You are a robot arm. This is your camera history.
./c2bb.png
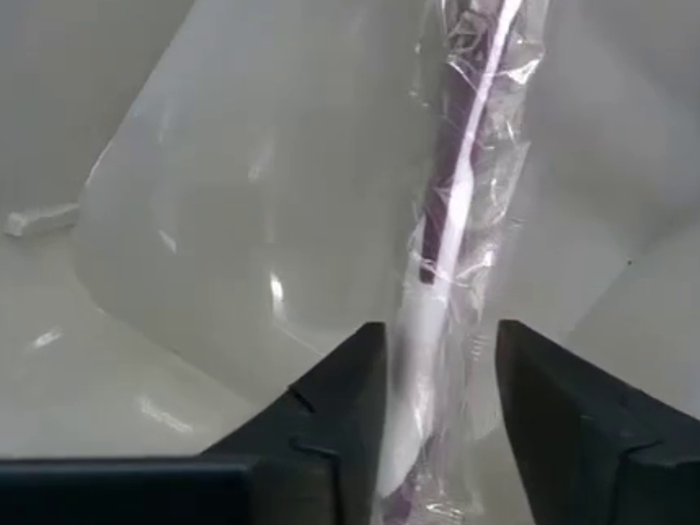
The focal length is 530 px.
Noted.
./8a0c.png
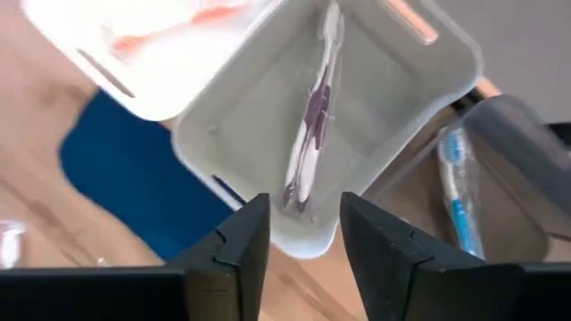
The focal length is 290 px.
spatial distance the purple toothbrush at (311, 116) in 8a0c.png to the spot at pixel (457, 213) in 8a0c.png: 0.16m.
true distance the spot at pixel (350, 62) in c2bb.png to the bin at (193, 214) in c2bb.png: 0.05m.
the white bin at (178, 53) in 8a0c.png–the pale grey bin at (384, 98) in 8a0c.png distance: 0.20m.
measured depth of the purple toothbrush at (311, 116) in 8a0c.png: 0.27m.
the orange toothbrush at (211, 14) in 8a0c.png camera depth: 0.27m.
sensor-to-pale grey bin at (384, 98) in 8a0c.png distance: 0.27m.
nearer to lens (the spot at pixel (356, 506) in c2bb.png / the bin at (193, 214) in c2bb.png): The spot at pixel (356, 506) in c2bb.png.
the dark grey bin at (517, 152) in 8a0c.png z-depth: 0.25m.
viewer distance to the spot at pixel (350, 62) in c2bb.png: 0.12m.
